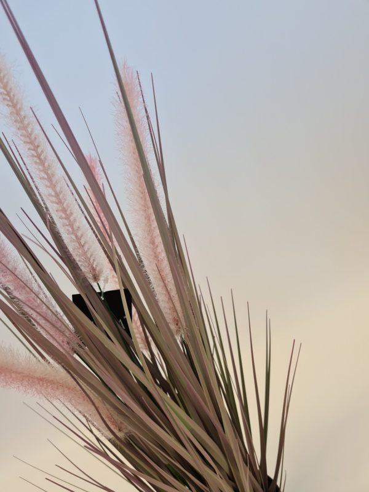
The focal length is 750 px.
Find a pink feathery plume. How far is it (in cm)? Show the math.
Pixel: (144, 203)
Edge pixels: (123, 63), (177, 334)
Size in pixels = sqrt((177 - 123)**2 + (334 - 63)**2) = 276 px
Actual size ~ 19.0 cm
Distance from the camera = focal length * actual size / size in pixels = 750 * 19.0 / 276 = 51.6 cm
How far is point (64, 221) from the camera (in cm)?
49.6
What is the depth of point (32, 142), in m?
0.48
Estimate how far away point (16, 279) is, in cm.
47.9
